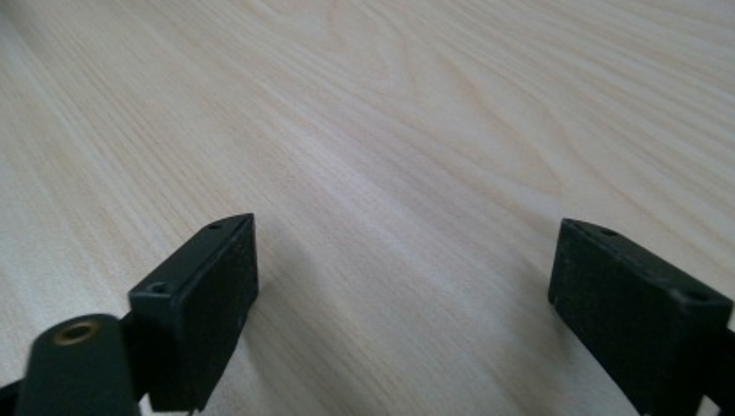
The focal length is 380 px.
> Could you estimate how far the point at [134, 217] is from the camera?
11.4 cm
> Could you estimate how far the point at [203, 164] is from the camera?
12.3 cm
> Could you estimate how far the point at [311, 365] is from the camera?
9.5 cm
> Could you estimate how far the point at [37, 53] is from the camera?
14.7 cm
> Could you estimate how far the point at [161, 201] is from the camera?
11.6 cm
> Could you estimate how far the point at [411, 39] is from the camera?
15.2 cm
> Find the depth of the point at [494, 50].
15.0 cm
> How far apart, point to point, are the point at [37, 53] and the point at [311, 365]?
15.9 cm
